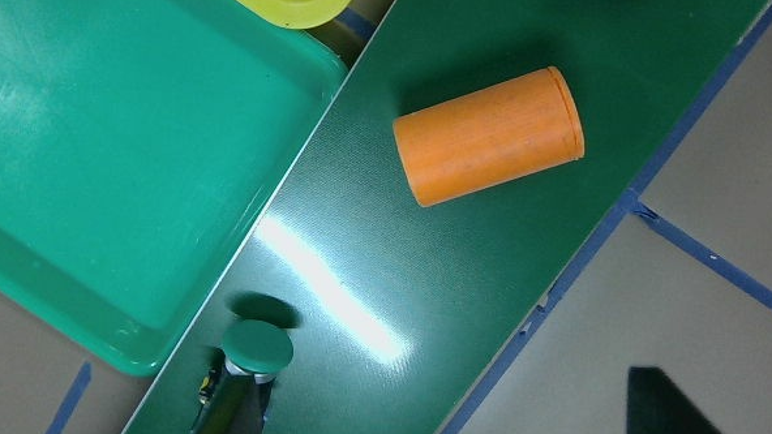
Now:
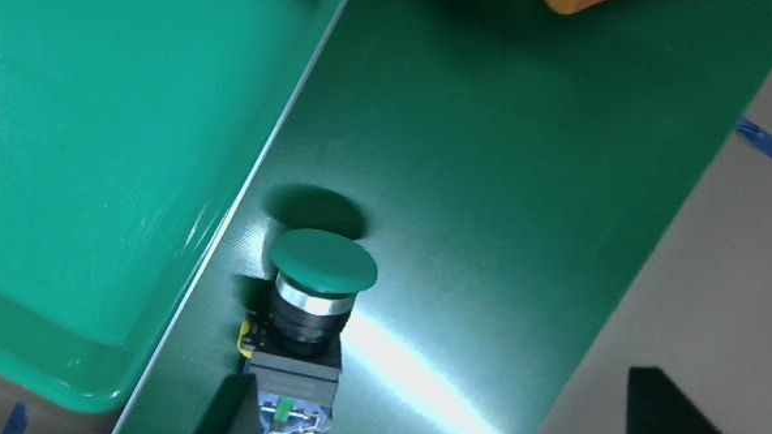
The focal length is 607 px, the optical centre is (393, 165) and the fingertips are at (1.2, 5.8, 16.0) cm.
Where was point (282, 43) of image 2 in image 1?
[291, 125]
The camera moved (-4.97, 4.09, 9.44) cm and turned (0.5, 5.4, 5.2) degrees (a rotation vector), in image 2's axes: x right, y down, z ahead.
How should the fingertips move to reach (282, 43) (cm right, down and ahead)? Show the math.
In image 1: (291, 125)
Lens distortion: small
Without the rotation = (291, 125) rotated by (-0.5, -5.4, -5.2) degrees = (228, 142)
Parallax in y = 142 - 43 = 99 px
Pixels from centre = 142 - 165 = -23 px
Depth = (focal length * move down - pixels from centre * move ahead) / parallax = (607 * 4.09 - (-23) * 9.44) / 99 = (2482.63 - (-217.12)) / 99 = 2699.75 / 99 = 27.3 cm
Right of the camera = (x - centre x) * depth / focal length = (282 - 393) * 27.3 / 607 = -5.0 cm
Down from the camera = (y - centre y) * depth / focal length = (43 - 165) * 27.3 / 607 = -5.5 cm
Offset = (right, down, depth) - fingertips = (-5.0, -5.5, 27.3) - (1.2, 5.8, 16.0) = (-6.2, -11.3, 11.3) cm
Between the fingers? no
